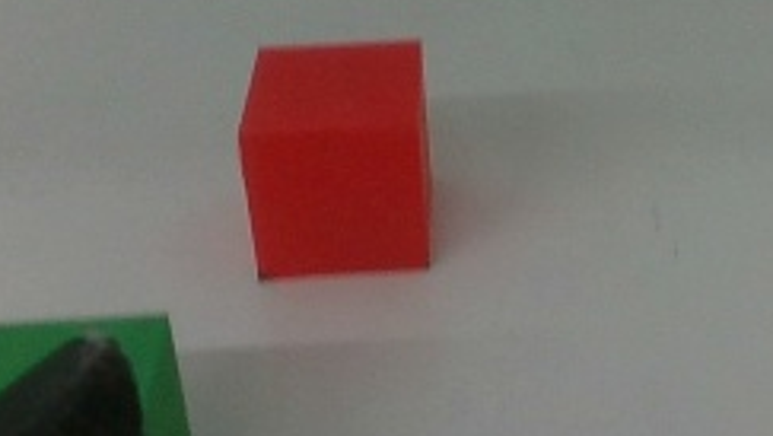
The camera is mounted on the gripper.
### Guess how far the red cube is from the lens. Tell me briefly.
15.4 inches.

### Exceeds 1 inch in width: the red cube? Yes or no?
yes

